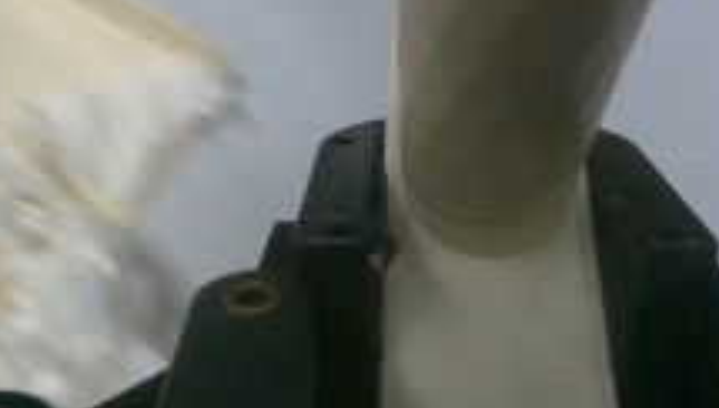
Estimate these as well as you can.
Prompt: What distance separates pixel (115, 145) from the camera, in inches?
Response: 8.7 in

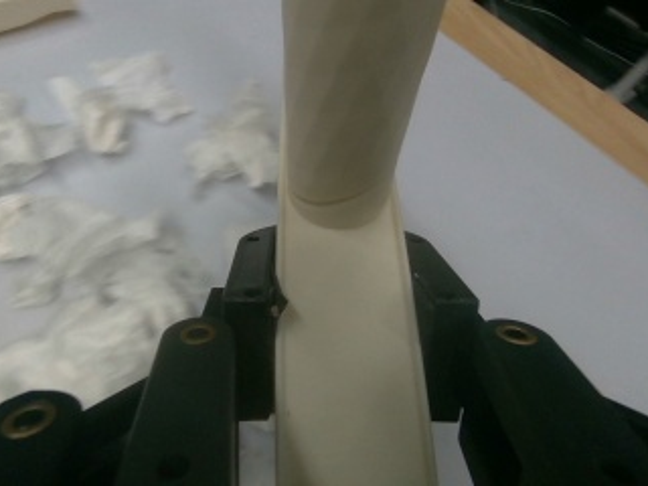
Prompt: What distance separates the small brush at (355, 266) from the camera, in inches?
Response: 3.4 in

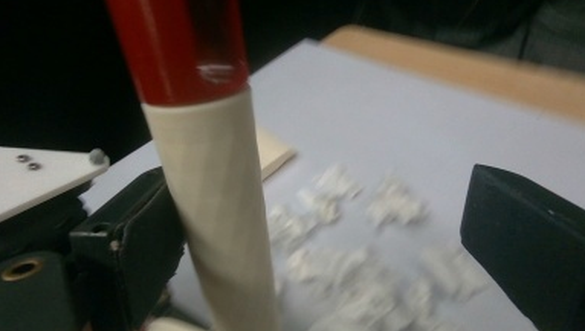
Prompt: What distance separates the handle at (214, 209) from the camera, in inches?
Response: 2.9 in

